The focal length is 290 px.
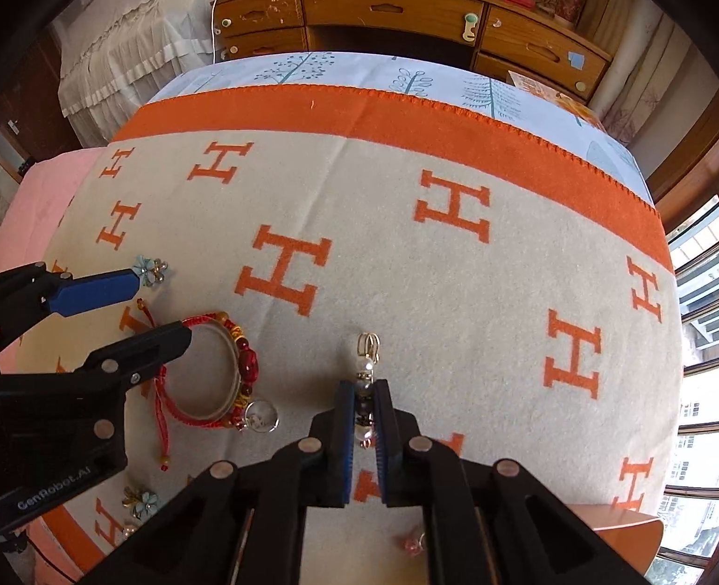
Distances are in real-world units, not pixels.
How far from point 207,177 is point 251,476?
0.198 meters

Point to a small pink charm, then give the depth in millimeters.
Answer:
(412, 543), 97 millimeters

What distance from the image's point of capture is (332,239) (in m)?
0.154

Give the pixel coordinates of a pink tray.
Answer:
[614, 525]

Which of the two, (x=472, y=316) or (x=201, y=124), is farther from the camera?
(x=201, y=124)

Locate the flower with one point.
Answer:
[150, 268]

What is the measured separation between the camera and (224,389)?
0.126 metres

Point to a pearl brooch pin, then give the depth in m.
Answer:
[365,366], 0.127 m

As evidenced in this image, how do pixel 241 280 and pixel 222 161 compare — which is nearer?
pixel 241 280

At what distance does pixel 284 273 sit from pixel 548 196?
187 millimetres

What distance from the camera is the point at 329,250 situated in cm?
15.2

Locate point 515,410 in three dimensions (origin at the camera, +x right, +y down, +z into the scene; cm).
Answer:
(7.8, 5.8, 11.9)

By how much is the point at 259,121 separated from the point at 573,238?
0.842 ft

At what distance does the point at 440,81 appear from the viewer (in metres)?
0.223

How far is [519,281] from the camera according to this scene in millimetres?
143

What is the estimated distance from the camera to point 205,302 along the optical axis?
5.67 inches

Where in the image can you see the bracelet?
(207,366)

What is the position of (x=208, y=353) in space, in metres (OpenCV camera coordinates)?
(-0.080, 0.031, 0.134)

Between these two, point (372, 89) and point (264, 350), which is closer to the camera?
point (264, 350)

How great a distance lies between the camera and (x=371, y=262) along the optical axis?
0.148 m

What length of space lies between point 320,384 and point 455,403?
6.5 cm

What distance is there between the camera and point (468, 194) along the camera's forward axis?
16.4 cm
